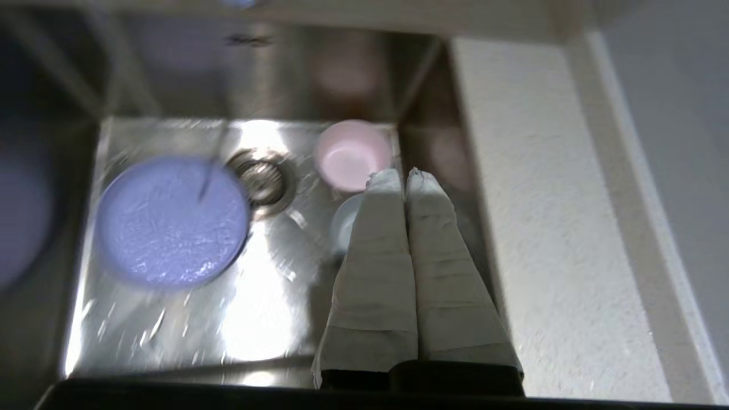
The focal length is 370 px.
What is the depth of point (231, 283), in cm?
52.9
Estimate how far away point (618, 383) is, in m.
0.349
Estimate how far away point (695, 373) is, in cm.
35.4
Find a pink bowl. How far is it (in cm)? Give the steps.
Location: (353, 148)
Edges: (324, 178), (377, 130)
Span in pixels = sqrt((377 - 324)^2 + (178 - 130)^2) = 72 px
Physical span ≈ 12.1 cm
Depth = focal length * physical span / span in pixels = 370 * 12.1 / 72 = 62.2 cm
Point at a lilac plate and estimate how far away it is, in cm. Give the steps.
Location: (173, 234)
Edges: (97, 222), (248, 222)
Span in pixels = 248 - 97 = 151 px
Physical span ≈ 20.4 cm
Depth = focal length * physical span / span in pixels = 370 * 20.4 / 151 = 50.0 cm
